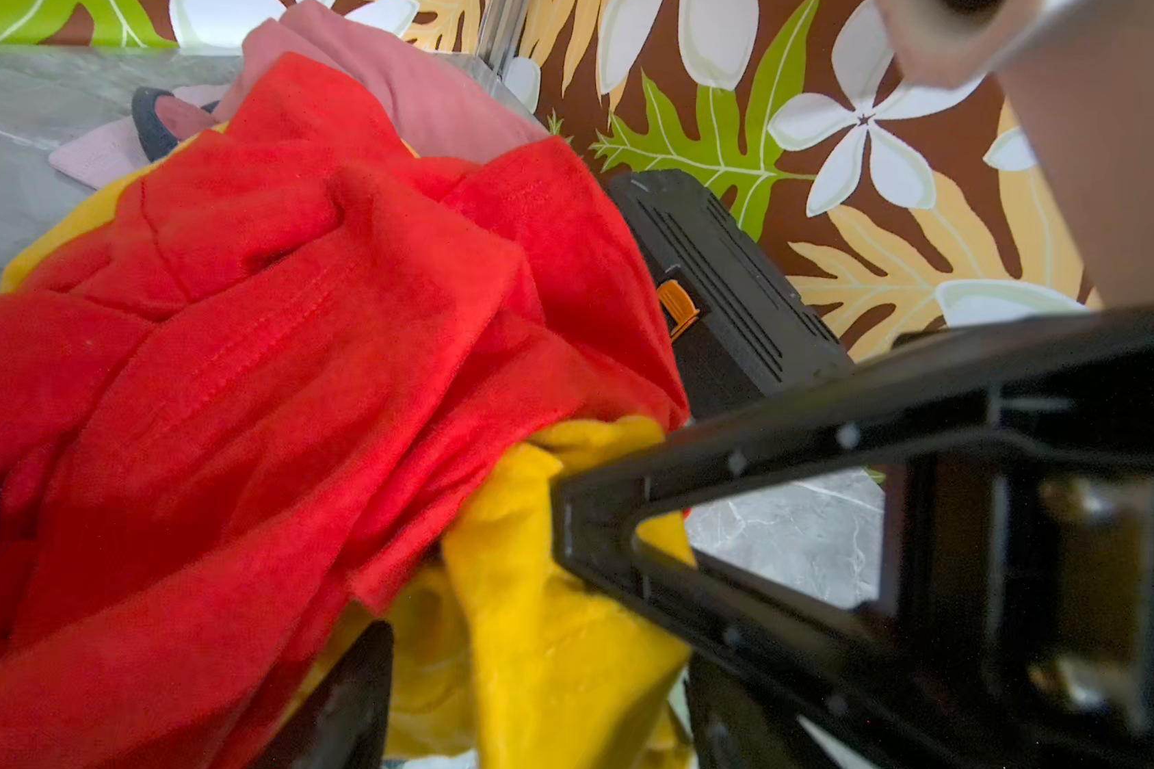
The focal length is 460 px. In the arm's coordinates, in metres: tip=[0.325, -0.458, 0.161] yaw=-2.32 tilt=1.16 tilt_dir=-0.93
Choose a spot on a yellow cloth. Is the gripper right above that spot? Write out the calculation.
Yellow cloth: at (535, 673)
Going straight down, the gripper lands at: (536, 654)
Gap right in the picture: about -0.006 m
Gap up in the picture: about -0.005 m
Picture right, in the arm's axes = (cos(yaw), sin(yaw)) = (cos(-2.32), sin(-2.32)) = (-0.681, -0.732)
Picture up, in the arm's axes = (-sin(yaw), cos(yaw)) = (0.732, -0.681)
Move = gap right * picture right + gap up * picture up = -0.006 * (-0.681, -0.732) + (-0.005) * (0.732, -0.681) = (0.000, 0.008) m
Target = tip + move = (0.325, -0.458) + (0.000, 0.008) = (0.325, -0.450) m
Distance to move = sqrt(0.000^2 + 0.008^2) = 0.008 m
Lined up (within 0.02 m)? 0.008 < 0.02, so yes
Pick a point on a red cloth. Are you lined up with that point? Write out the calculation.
Red cloth: at (198, 434)
Going straight down, the gripper lands at: (536, 654)
Gap right in the picture: about -0.076 m
Gap up in the picture: about 0.038 m
Picture right, in the arm's axes = (cos(yaw), sin(yaw)) = (cos(-2.32), sin(-2.32)) = (-0.681, -0.732)
Picture up, in the arm's axes = (-sin(yaw), cos(yaw)) = (0.732, -0.681)
Move = gap right * picture right + gap up * picture up = -0.076 * (-0.681, -0.732) + 0.038 * (0.732, -0.681) = (0.080, 0.030) m
Target = tip + move = (0.325, -0.458) + (0.080, 0.030) = (0.405, -0.428) m
Distance to move = sqrt(0.080^2 + 0.030^2) = 0.085 m
Lined up (within 0.02 m)? 0.085 >= 0.02, so no
